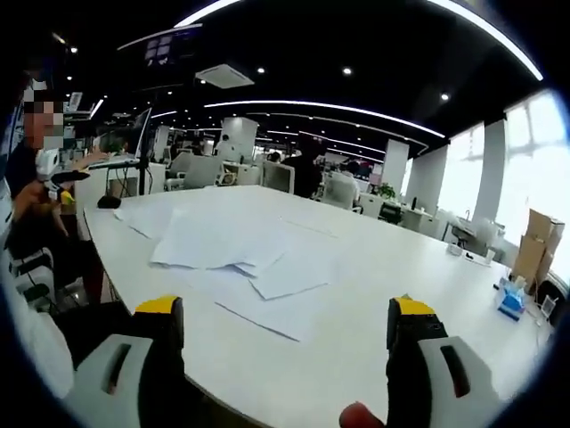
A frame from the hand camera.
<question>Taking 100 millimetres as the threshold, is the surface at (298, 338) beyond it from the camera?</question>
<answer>yes</answer>
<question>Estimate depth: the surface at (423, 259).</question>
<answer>In this image, the depth of the surface at (423, 259) is roughly 545 millimetres.</answer>
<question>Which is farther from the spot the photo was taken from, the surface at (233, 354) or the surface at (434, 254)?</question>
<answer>Of the surface at (233, 354) and the surface at (434, 254), the more distant from the viewpoint is the surface at (434, 254).</answer>
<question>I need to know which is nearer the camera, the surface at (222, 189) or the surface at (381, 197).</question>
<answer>Looking at the surface at (222, 189) and the surface at (381, 197), the camera sits closer to the surface at (222, 189).</answer>
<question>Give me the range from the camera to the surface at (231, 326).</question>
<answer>Relative to the camera, the surface at (231, 326) sits at a depth of 202 millimetres.</answer>
